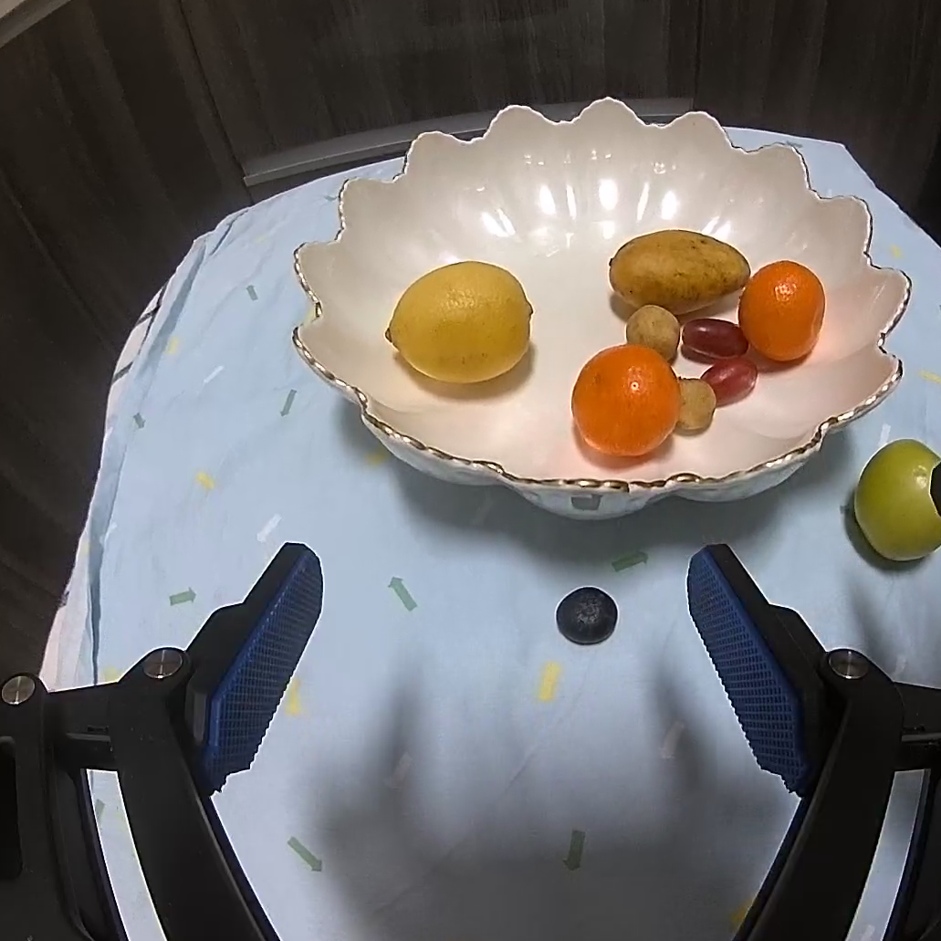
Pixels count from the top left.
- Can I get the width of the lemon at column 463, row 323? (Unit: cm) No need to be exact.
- approximately 6 cm
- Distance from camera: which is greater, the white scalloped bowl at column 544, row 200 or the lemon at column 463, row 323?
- the white scalloped bowl
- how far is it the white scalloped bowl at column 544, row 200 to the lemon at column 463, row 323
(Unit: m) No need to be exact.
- approximately 0.14 m
